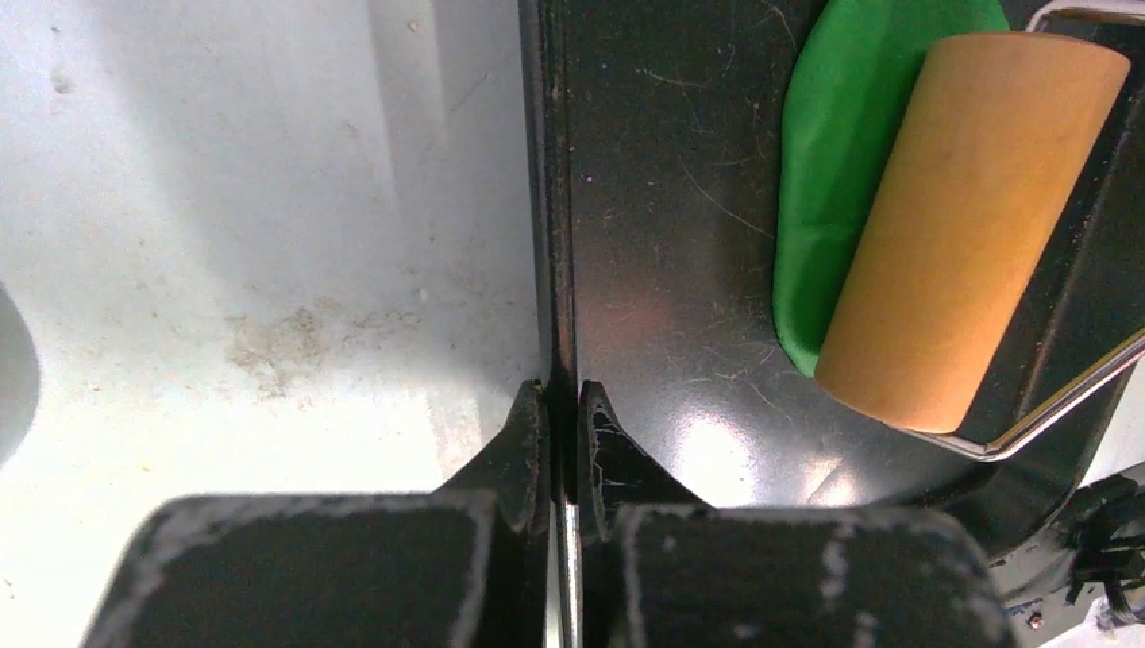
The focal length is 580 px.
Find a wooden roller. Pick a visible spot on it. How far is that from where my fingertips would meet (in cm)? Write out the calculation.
Where the fingertips would meet: at (567, 394), depth ≈ 14.9 cm
Wooden roller: at (1016, 91), depth ≈ 12.9 cm
Forward = object depth − fingertip depth = 12.9 − 14.9 = -2.0 cm
Right of the fingertips ≈ 10.1 cm
Down from the fingertips ≈ -7.0 cm
Straight-line distance = √(forward² + right² + down²) = √((-2.0)² + 10.1² + (-7.0)²) = 12.5 cm
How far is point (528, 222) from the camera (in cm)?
13.4
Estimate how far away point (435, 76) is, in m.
0.115
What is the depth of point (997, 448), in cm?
25.7
